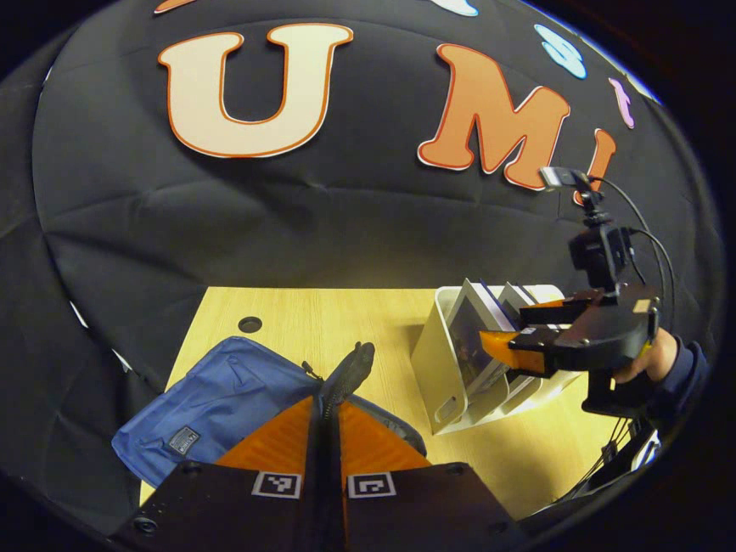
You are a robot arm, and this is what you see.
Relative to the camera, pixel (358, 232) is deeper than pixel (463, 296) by 14 cm.
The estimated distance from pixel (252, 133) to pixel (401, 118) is 26 cm.
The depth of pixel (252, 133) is 37 cm.
